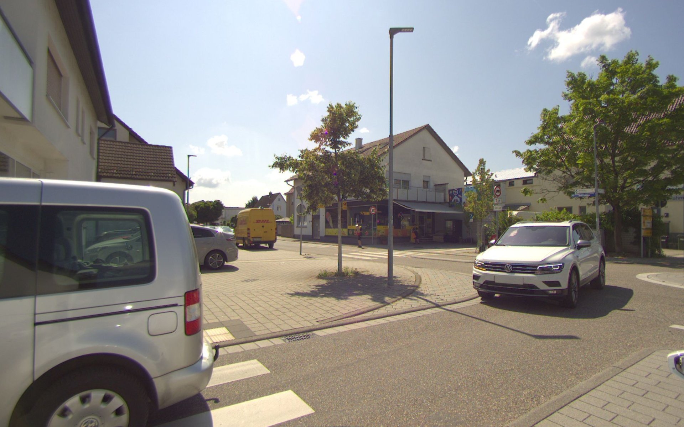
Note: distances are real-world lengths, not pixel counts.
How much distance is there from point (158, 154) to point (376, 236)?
16.7 meters

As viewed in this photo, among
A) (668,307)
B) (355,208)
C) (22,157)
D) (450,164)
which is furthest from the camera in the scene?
(355,208)

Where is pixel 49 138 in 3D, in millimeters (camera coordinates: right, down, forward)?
(-7596, -1914, 9038)

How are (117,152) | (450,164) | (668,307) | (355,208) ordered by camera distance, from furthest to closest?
(355,208), (450,164), (117,152), (668,307)

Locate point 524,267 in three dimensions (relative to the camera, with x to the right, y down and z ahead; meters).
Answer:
(3.39, 0.93, 6.62)

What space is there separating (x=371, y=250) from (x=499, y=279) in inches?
508

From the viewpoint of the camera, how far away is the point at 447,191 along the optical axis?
102 ft

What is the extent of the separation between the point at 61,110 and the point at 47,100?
8.68ft

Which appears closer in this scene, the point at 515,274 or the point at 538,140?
the point at 515,274

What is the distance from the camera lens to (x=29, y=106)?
7261 mm

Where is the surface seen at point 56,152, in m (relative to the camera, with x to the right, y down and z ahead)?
(-8.44, -1.79, 10.26)

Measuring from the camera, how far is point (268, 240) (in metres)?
23.0

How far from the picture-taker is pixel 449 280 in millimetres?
9418

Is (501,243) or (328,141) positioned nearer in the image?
(501,243)

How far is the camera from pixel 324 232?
115ft

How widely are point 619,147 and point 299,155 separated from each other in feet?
61.2

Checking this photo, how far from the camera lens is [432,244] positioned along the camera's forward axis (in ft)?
83.6

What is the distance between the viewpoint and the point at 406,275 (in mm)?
9781

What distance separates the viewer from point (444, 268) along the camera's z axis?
41.8ft

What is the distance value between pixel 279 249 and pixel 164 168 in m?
8.35

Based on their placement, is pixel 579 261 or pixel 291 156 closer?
pixel 579 261

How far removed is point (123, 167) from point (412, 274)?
1766 cm

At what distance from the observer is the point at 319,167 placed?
10.0m
